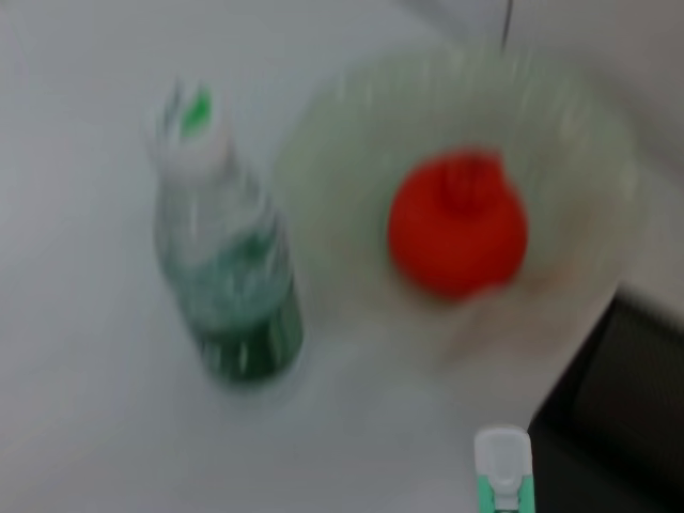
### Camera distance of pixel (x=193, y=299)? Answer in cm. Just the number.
29.1

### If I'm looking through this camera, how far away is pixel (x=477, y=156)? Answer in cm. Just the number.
36.5

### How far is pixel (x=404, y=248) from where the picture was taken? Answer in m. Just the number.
0.376

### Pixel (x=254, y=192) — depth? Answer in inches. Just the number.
10.7

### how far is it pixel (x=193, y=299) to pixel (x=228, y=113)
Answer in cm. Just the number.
25.8

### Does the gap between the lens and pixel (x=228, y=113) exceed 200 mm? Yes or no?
Yes.

